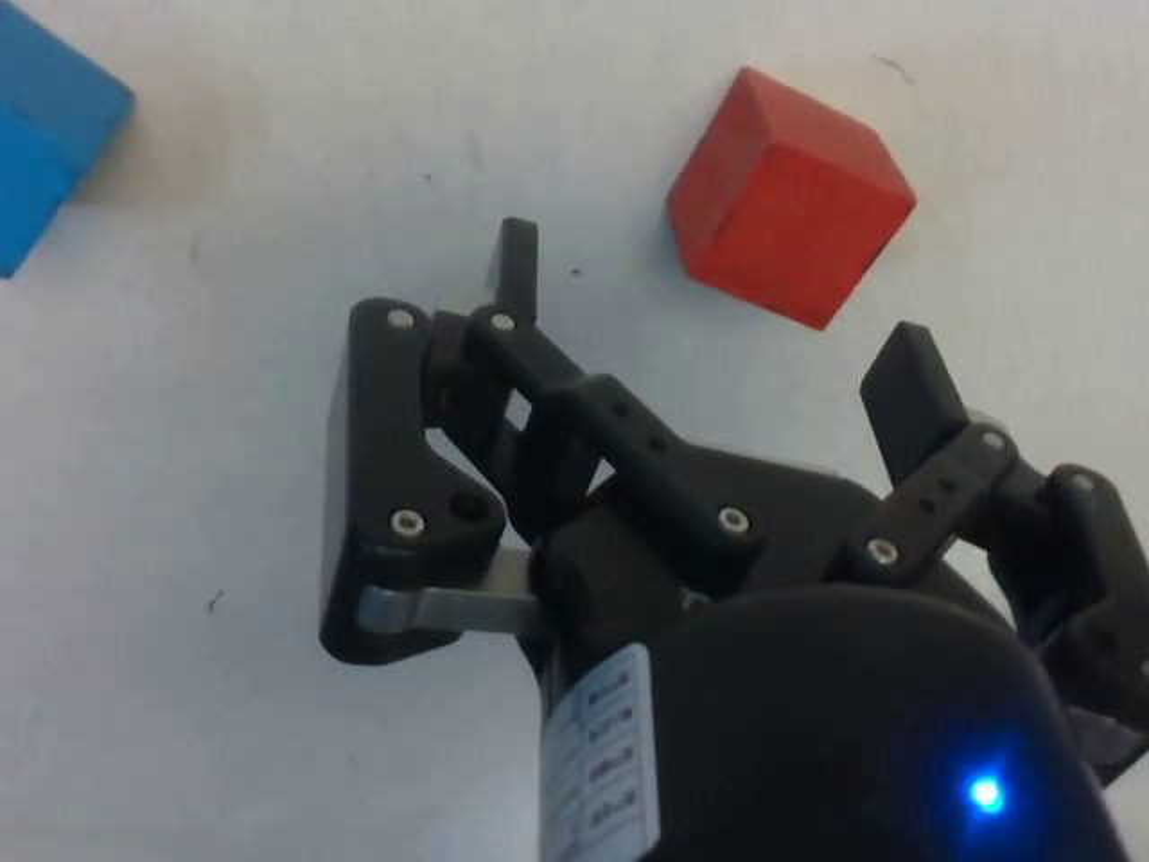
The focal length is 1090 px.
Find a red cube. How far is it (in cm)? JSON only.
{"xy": [787, 196], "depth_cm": 30.3}
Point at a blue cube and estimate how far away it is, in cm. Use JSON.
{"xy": [47, 146], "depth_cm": 28.5}
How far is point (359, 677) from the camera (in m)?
0.506
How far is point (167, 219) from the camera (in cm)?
35.4
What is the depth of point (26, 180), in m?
0.290
